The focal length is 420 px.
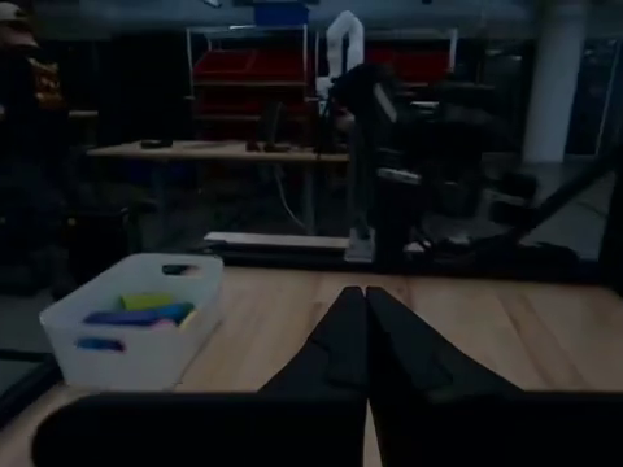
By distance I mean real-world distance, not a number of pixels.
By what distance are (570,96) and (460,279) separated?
4.854 meters

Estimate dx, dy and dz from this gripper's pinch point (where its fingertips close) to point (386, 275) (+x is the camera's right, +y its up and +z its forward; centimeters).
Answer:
(11.3, -5.3, 60.8)

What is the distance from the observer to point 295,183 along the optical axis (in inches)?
142.65

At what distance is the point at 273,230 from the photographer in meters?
3.549

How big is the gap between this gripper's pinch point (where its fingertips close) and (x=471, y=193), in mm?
387

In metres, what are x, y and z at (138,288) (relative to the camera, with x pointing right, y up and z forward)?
(-0.235, -0.075, 0.580)

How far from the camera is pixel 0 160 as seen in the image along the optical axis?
118.02 inches

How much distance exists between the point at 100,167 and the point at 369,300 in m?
3.795

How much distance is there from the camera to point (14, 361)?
1.980m

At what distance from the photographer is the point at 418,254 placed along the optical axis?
747mm

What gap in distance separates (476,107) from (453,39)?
432.2 centimetres

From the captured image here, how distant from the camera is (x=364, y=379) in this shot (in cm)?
6.3

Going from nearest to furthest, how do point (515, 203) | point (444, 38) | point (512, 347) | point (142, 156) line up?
point (515, 203)
point (512, 347)
point (142, 156)
point (444, 38)

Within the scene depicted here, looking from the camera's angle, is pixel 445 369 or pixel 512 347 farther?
pixel 512 347

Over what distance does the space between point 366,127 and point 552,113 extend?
472.5 cm

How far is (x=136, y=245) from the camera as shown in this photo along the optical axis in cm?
249.2

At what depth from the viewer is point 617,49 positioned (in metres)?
4.323

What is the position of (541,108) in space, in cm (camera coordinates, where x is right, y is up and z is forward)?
(255.8, 139.0, 453.1)

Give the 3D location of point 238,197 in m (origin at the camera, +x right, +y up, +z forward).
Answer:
(-0.682, 0.332, 3.980)

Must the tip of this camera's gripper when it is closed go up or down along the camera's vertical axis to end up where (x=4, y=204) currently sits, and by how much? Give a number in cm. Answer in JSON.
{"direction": "up", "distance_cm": 20.2}

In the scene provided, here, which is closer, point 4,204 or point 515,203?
point 515,203

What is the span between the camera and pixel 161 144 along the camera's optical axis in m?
3.330

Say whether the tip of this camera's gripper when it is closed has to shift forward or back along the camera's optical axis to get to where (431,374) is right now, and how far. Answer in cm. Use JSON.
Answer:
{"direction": "back", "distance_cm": 4.6}

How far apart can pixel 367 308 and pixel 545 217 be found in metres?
0.672

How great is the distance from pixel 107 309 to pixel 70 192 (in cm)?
290.6

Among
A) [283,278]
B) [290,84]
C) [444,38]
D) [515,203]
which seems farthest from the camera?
[444,38]

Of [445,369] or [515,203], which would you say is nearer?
[445,369]
